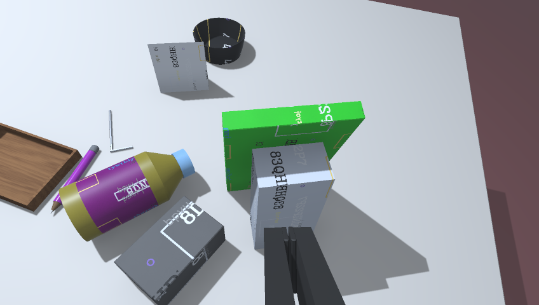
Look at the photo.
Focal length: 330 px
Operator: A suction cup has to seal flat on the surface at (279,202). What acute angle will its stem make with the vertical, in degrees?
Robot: 90 degrees
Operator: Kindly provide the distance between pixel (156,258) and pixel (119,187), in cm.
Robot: 7.6 cm
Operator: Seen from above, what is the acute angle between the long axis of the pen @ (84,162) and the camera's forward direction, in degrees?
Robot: 8 degrees
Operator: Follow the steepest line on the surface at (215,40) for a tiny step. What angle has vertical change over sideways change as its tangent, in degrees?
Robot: 0 degrees
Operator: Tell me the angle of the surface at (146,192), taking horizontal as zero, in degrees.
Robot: 56 degrees
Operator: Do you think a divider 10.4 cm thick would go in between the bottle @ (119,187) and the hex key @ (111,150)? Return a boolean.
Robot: false
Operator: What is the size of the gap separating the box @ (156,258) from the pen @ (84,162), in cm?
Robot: 10.7 cm
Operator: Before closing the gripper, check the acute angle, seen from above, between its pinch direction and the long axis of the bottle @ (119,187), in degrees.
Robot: 33 degrees
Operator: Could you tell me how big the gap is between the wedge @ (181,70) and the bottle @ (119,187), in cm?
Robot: 12.9 cm
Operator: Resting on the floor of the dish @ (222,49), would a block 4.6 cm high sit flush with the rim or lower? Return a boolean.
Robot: false
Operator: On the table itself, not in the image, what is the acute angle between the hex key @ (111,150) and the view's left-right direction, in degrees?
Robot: 73 degrees
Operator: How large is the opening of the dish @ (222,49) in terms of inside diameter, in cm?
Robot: 7.6 cm
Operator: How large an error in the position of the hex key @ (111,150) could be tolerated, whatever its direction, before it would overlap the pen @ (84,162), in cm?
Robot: 1.2 cm
